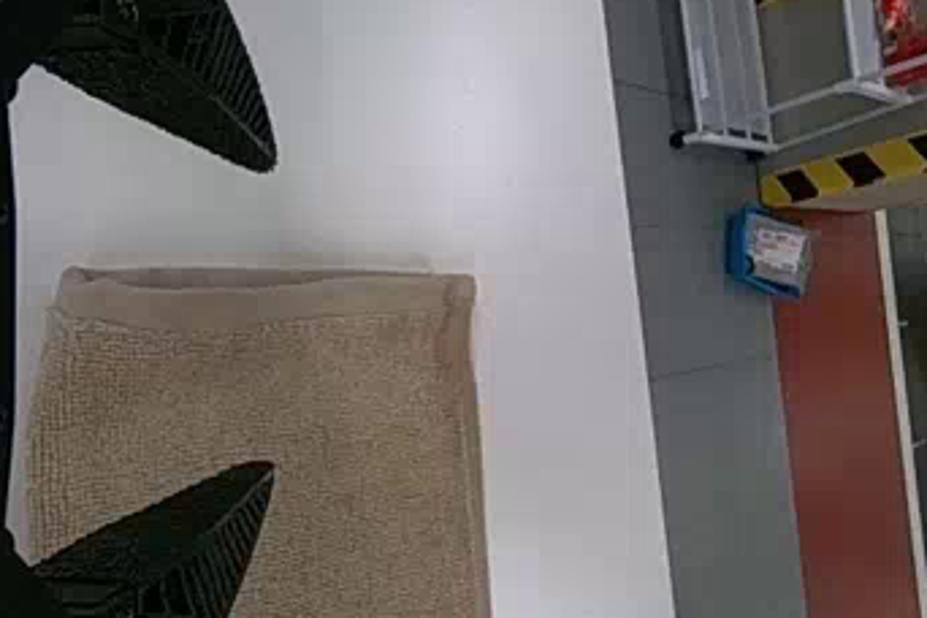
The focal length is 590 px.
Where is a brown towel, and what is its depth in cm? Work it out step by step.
Pixel: (220, 367)
Endpoints: (31, 456), (478, 456)
Size in the image = 478 - 31 = 447 px
True size ≈ 16.9 cm
Depth = focal length · true size / size in the image = 590 · 16.9 / 447 = 22.3 cm
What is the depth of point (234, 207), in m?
0.236
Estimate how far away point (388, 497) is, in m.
0.260
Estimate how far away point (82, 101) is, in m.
0.210
